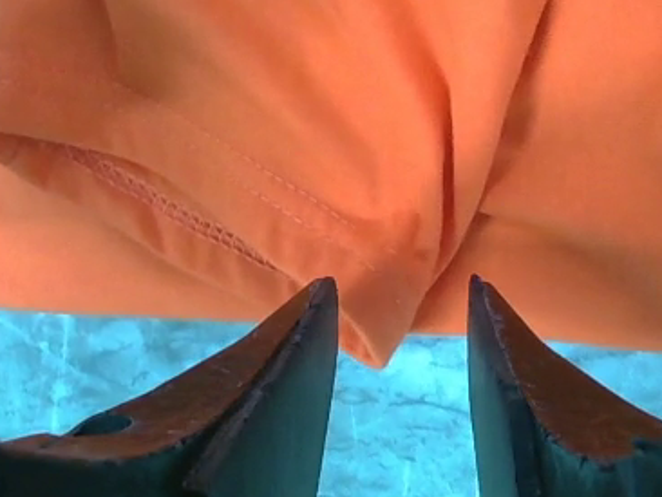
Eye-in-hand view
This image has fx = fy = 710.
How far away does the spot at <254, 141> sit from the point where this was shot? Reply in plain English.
The spot at <254, 141> has a depth from the camera of 0.180 m.

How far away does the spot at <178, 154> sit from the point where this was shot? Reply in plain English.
The spot at <178, 154> has a depth from the camera of 0.192 m.

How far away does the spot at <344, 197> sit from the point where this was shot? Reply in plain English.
The spot at <344, 197> has a depth from the camera of 0.175 m.

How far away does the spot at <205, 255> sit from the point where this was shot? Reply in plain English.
The spot at <205, 255> has a depth from the camera of 0.203 m.

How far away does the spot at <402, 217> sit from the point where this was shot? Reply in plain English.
The spot at <402, 217> has a depth from the camera of 0.170 m.

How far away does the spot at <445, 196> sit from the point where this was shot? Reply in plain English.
The spot at <445, 196> has a depth from the camera of 0.167 m.

